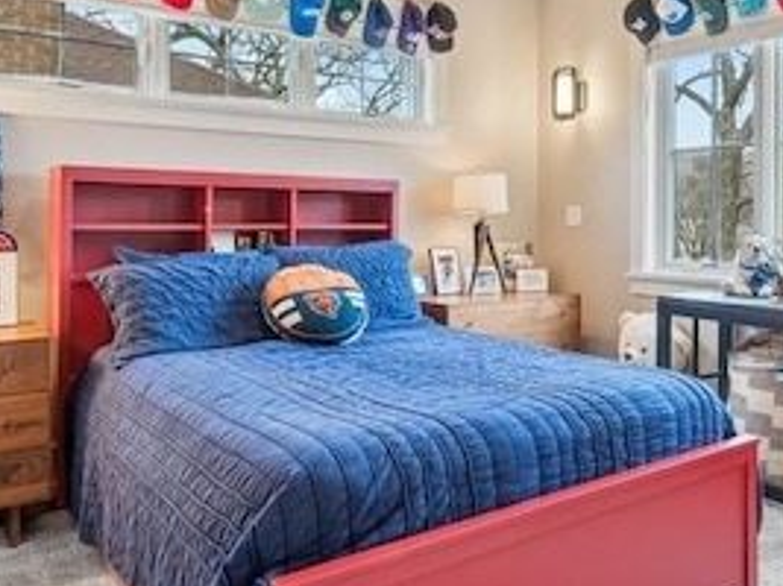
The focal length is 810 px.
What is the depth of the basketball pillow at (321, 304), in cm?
291.6
